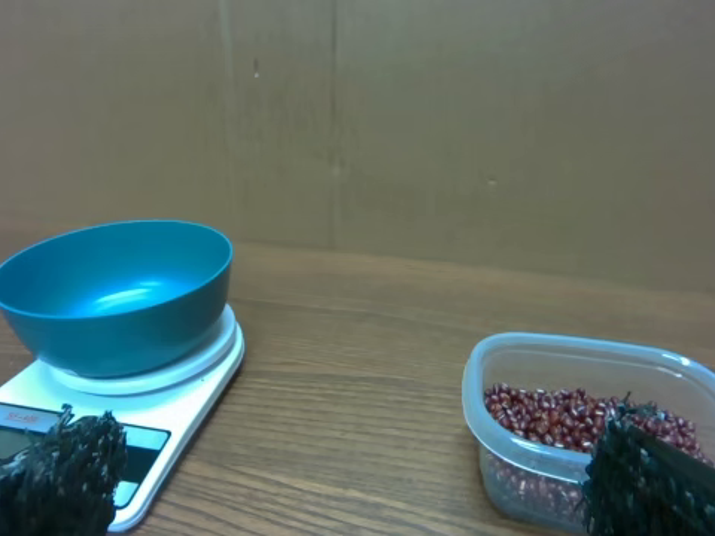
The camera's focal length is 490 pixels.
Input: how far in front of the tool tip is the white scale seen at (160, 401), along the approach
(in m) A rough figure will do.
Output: 0.20
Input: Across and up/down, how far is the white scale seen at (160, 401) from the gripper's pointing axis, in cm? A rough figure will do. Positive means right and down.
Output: -14, 16
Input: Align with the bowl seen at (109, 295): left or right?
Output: left
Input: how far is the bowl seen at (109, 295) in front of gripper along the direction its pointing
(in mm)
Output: 302
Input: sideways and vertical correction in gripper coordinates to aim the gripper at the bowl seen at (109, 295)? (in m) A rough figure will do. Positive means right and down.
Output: -0.22, 0.13
